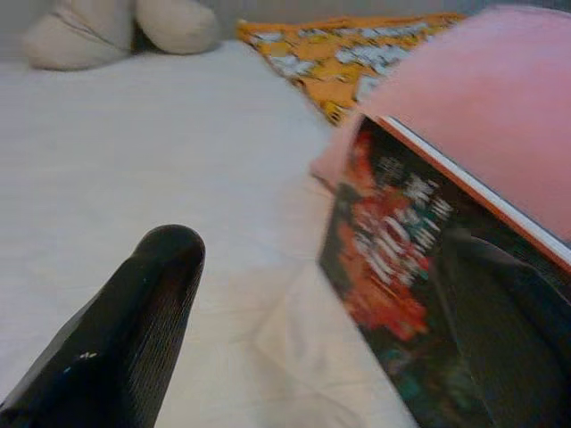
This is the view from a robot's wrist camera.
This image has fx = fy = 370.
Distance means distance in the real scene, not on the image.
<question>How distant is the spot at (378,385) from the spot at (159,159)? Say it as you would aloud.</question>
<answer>forty centimetres</answer>
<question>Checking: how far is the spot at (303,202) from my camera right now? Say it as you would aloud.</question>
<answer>forty-one centimetres</answer>
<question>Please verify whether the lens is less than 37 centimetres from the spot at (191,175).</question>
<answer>no</answer>
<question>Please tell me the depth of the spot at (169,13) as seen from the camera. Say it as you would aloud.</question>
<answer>ninety centimetres</answer>
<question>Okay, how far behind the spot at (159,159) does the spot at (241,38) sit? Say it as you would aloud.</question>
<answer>fifty-seven centimetres</answer>
